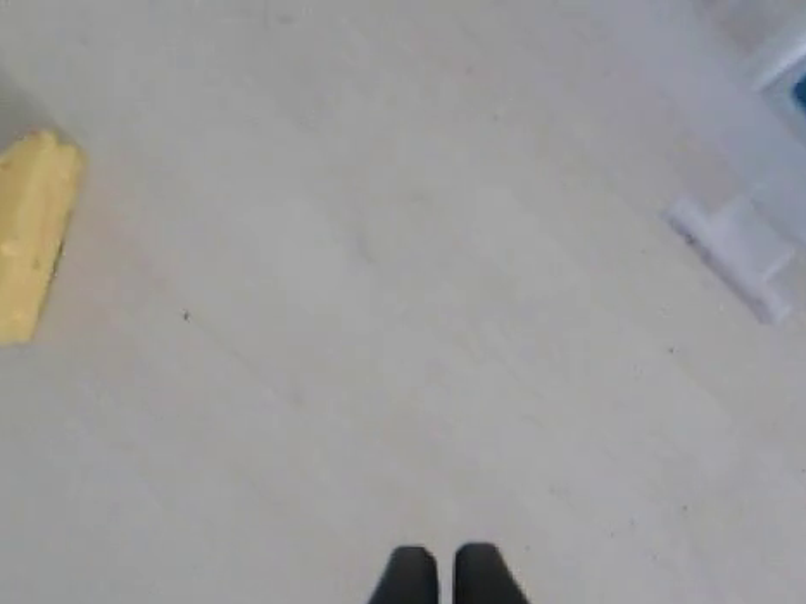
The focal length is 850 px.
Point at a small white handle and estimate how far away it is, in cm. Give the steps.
Location: (736, 252)
Endpoints: (716, 273), (769, 223)
Size in the image = sqrt((769 - 716)^2 + (273 - 223)^2) = 73 px
True size: about 2.7 cm
Depth = focal length * true size / size in the image = 850 * 2.7 / 73 = 31.4 cm
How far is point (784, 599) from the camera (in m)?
0.32
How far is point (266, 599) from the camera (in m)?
0.31
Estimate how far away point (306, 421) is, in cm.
31.4
